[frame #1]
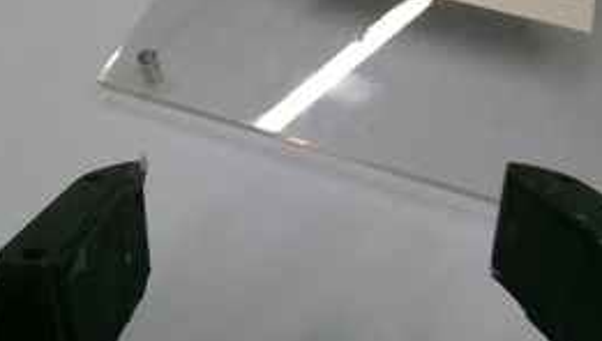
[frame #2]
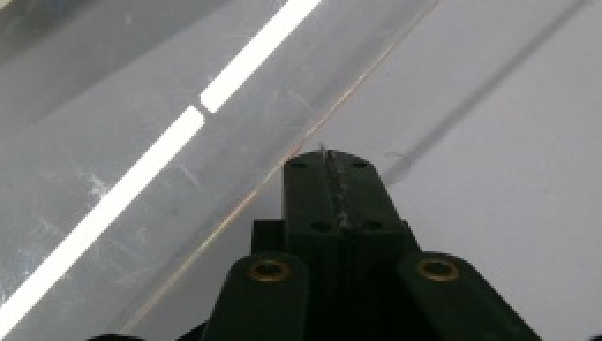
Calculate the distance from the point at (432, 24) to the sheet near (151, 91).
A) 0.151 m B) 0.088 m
B
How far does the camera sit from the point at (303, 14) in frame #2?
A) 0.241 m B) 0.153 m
B
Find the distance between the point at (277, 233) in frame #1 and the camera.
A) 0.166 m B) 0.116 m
A
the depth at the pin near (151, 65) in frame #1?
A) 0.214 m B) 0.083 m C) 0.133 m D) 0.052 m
A
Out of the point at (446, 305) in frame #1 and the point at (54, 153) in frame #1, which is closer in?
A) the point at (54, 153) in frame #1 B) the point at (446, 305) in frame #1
B
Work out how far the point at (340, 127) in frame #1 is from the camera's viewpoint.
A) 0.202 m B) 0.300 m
A
